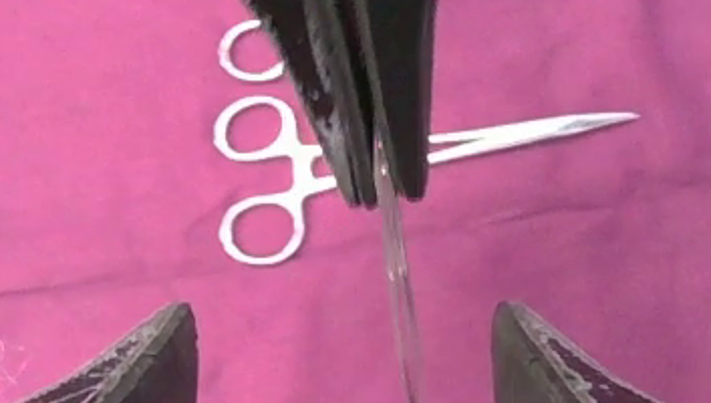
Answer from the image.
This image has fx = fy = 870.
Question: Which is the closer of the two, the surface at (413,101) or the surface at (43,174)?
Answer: It looks like the surface at (413,101) is nearer.

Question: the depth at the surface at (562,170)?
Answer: 32.7 cm or so.

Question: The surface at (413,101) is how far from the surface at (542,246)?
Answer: About 21.7 cm.

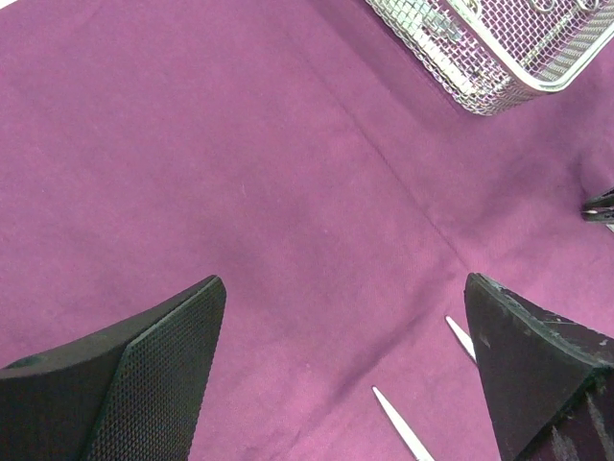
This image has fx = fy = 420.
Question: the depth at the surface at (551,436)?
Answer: 8.2 cm or so.

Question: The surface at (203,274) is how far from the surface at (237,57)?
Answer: About 13.9 cm.

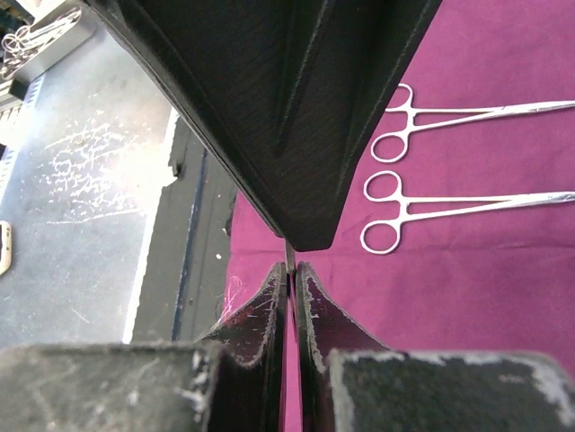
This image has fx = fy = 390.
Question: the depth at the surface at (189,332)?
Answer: 35.9 cm or so.

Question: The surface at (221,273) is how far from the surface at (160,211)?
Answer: About 11.5 cm.

